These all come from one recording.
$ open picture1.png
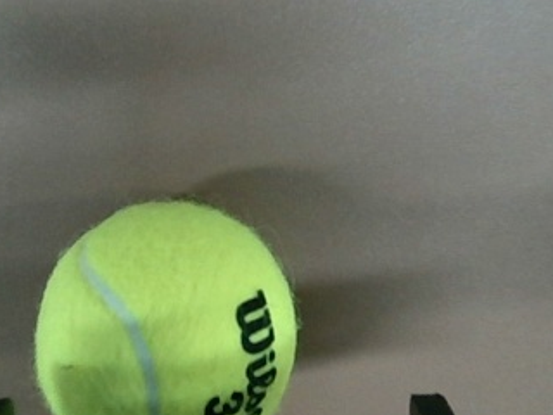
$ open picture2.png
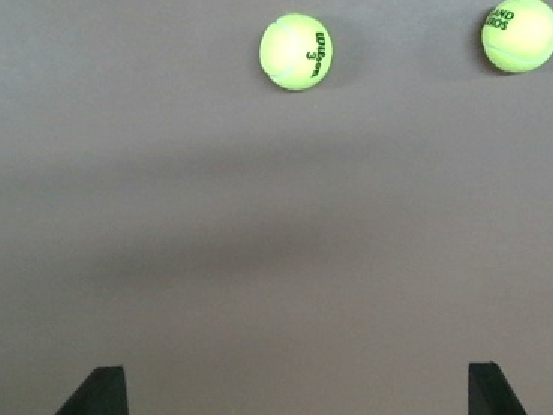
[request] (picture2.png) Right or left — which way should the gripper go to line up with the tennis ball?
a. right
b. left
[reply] a
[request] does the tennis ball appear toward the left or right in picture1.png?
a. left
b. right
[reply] a
